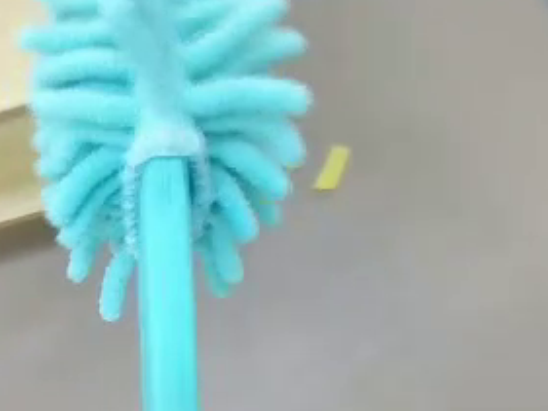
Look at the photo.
is the camera less than 0.3 meters away from the point at 10,345
(yes/no) No.
How far away from the viewer does the point at 418,55 sit in meters? Number only. 0.721
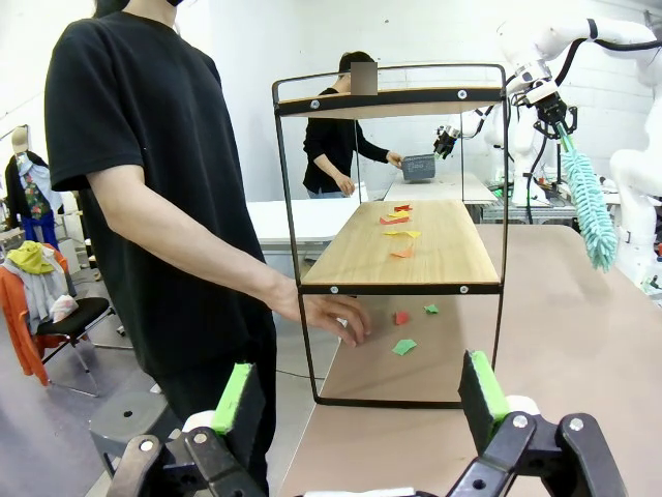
is the camera less than 4.1 meters away from the white wall at 259,62
(yes/no) Yes.
How far away from the viewer does the point at 435,463 sit in meters? Number only. 0.321
